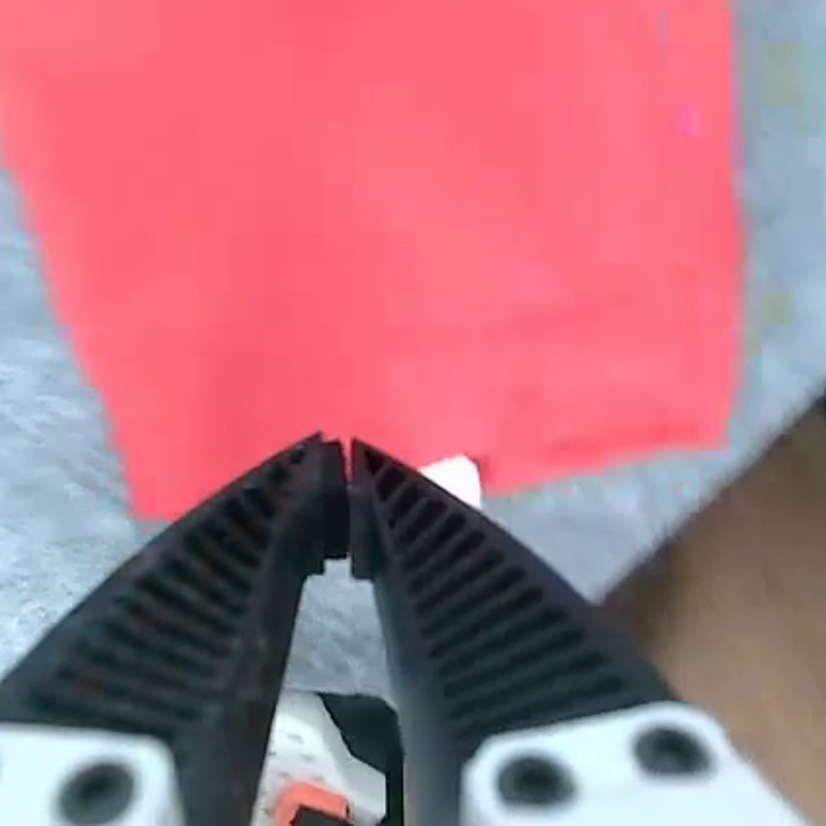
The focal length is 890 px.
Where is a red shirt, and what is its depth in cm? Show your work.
Location: (380, 179)
Edge pixels: (33, 221), (737, 163)
Size in pixels = √((737 - 33)² + (221 - 163)²) = 706 px
Real size ≈ 18.2 cm
Depth = focal length × real size / size in pixels = 890 × 18.2 / 706 = 22.9 cm
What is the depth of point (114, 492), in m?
0.257
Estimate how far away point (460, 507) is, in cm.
11.4
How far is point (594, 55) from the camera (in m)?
0.218
